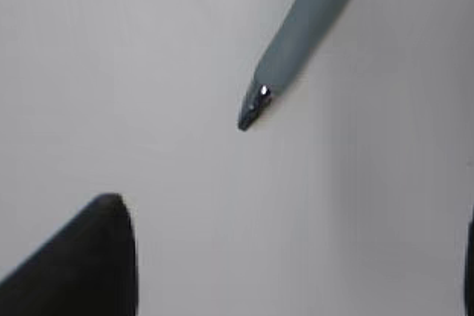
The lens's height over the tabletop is 21.2 cm.
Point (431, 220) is 0.0 cm above the tabletop.
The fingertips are 9.9 cm off the tabletop.
